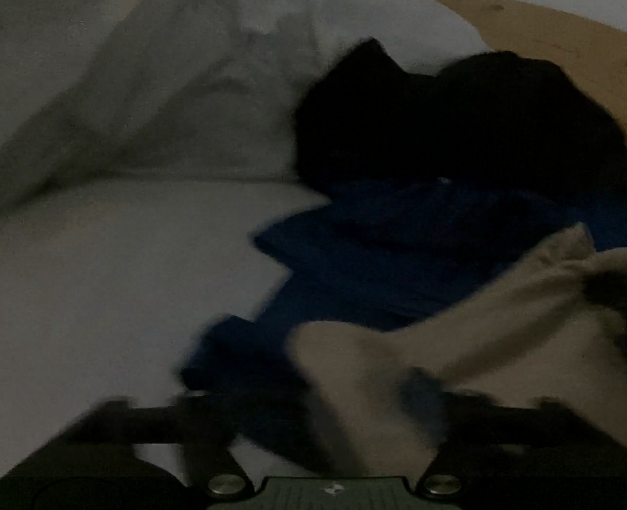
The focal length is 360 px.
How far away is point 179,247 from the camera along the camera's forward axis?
0.23m

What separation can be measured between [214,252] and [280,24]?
0.33m

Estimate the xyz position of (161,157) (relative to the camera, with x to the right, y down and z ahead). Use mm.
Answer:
(-159, -105, 353)

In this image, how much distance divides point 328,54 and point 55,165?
0.33 metres

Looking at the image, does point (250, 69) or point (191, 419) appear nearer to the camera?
point (191, 419)

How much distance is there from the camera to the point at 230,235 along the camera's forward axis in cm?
25.1

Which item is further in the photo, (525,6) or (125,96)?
(525,6)

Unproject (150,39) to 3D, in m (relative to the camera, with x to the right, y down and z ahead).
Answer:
(-0.183, -0.245, 0.326)

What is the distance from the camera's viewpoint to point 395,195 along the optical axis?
0.31 meters

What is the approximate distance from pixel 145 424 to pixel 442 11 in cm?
65.3

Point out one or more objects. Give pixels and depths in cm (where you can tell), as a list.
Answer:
- crumpled blue garment (373, 259)
- beige garment (493, 328)
- black garment (446, 118): 35.1 cm
- white sheet (55, 299): 17.0 cm
- wooden board (616, 66)
- rumpled white duvet (80, 80): 29.4 cm

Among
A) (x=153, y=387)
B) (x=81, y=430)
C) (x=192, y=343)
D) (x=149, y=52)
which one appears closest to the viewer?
(x=81, y=430)

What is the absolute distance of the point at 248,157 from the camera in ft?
1.25

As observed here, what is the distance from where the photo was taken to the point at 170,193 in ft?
0.95

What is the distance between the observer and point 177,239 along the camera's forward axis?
0.781 ft

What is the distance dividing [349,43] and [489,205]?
277mm

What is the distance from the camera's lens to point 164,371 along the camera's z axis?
0.493 ft

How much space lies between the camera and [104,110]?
330 millimetres
